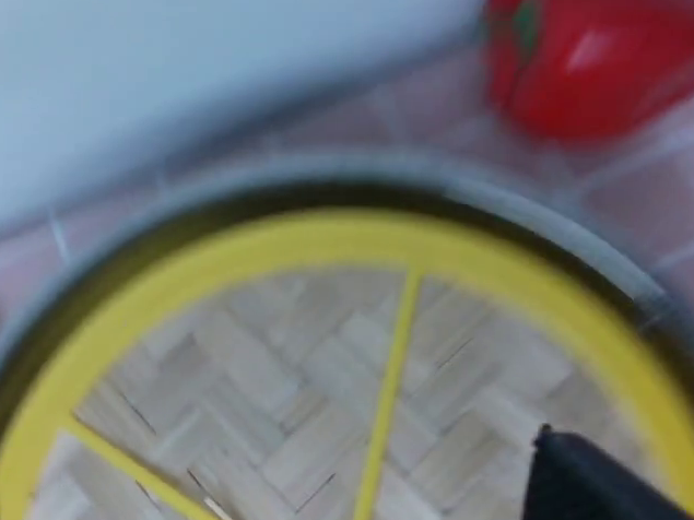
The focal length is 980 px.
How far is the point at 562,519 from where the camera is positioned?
107 mm

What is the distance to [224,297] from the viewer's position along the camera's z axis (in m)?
0.274

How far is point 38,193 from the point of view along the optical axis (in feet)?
1.081

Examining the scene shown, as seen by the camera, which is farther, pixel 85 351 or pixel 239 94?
pixel 239 94

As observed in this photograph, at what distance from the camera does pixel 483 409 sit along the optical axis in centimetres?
25.7

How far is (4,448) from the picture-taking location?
27.2 cm

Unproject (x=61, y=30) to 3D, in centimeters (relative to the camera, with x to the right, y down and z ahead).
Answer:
(-7.0, -5.7, 23.6)

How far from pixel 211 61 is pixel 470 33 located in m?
0.112

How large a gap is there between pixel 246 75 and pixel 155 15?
7.0cm

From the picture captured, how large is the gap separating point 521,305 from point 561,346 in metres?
0.014

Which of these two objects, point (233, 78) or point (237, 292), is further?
point (233, 78)

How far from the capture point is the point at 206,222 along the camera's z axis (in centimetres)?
29.1

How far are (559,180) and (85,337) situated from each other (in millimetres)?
177

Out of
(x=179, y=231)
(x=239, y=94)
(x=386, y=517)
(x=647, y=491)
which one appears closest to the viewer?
(x=647, y=491)

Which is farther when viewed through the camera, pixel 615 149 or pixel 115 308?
pixel 615 149

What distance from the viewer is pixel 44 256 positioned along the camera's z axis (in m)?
0.356

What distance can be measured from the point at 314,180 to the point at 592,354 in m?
0.092

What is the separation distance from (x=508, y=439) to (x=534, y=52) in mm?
120

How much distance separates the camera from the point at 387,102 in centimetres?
36.7

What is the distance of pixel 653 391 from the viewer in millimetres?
260

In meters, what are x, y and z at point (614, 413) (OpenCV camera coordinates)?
(0.067, 0.039, 0.259)

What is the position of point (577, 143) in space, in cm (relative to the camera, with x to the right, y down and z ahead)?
(7.5, -3.8, 33.5)

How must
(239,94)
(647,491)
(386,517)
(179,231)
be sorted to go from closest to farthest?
(647,491)
(386,517)
(179,231)
(239,94)
